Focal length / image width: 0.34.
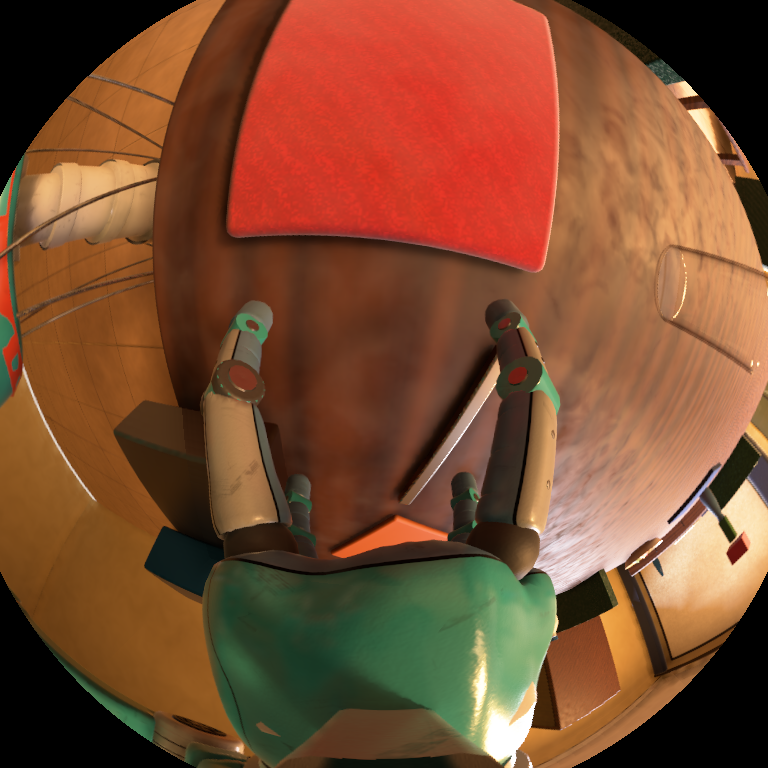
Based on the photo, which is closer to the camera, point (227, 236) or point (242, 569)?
point (242, 569)

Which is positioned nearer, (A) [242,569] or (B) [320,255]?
(A) [242,569]

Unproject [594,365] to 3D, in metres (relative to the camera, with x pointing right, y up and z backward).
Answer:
(0.170, 0.015, -0.159)

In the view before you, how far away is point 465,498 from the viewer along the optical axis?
127 millimetres

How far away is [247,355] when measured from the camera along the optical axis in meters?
0.068

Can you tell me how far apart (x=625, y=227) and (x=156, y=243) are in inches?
13.17

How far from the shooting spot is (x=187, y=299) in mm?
131

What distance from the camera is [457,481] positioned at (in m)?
0.143

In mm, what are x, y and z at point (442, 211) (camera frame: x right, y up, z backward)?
(28, 83, -102)

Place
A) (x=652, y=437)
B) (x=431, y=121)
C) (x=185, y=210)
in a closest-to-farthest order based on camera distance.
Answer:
(x=431, y=121)
(x=185, y=210)
(x=652, y=437)

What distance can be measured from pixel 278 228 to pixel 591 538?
0.704 metres

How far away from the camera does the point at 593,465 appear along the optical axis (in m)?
0.222

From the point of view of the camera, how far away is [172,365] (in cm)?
15.4

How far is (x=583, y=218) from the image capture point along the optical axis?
10.7cm

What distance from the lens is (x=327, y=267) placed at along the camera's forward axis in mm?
129

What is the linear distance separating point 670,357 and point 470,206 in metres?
0.282

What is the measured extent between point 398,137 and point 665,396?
14.80 inches

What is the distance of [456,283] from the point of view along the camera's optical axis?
0.439 ft

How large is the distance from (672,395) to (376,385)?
375 millimetres

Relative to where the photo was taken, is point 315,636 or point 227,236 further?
point 227,236

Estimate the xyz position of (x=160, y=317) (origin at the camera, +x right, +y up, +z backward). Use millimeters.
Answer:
(-165, 49, -135)

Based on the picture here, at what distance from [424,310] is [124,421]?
0.224 metres

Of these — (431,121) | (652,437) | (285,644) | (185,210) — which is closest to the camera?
(285,644)
